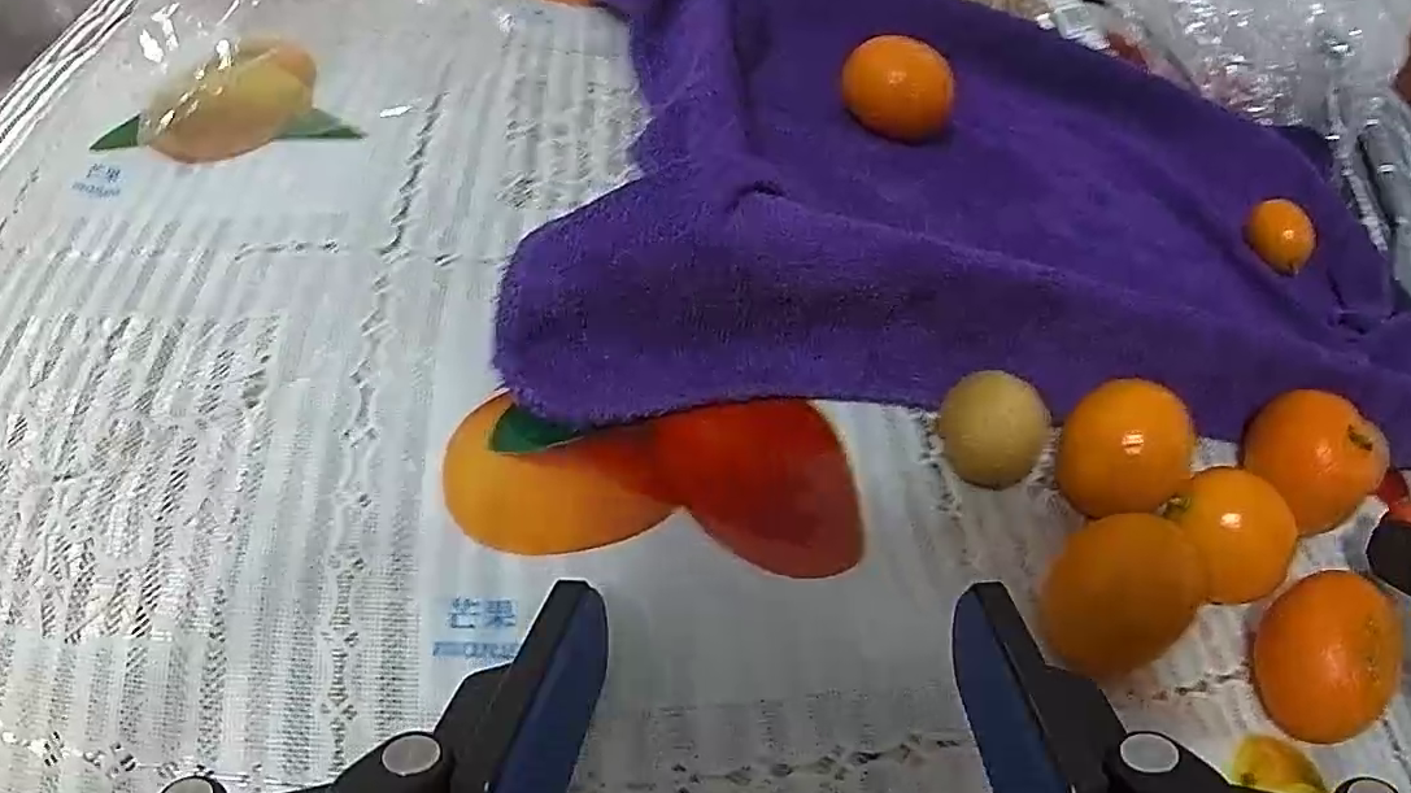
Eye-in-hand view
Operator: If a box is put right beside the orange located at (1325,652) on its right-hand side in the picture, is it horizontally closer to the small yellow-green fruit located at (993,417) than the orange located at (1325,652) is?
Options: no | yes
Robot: no
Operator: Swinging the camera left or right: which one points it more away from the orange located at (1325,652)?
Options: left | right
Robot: left
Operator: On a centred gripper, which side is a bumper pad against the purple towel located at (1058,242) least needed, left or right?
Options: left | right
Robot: left
